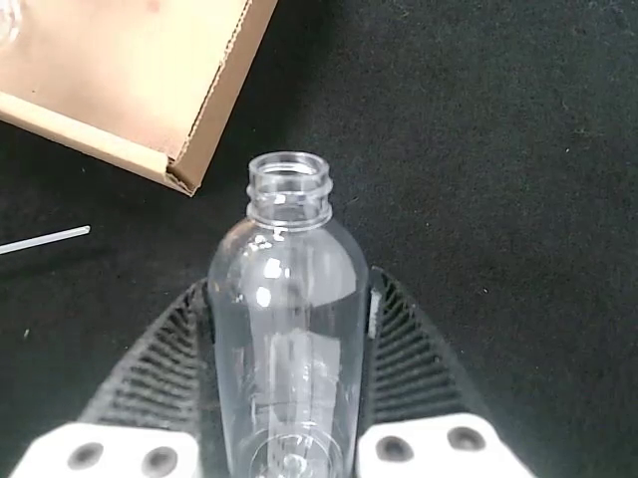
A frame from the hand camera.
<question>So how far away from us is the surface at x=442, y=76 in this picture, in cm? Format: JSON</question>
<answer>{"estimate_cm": 21}</answer>
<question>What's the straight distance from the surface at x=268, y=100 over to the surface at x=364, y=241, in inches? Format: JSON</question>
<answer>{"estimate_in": 3}</answer>
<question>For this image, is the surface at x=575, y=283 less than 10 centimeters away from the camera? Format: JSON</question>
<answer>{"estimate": false}</answer>
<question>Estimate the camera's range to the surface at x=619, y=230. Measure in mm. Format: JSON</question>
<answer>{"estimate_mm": 207}</answer>
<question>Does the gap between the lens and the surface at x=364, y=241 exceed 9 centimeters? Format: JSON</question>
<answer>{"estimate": true}</answer>
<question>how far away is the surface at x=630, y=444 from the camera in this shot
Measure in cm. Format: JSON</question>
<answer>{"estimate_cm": 20}</answer>
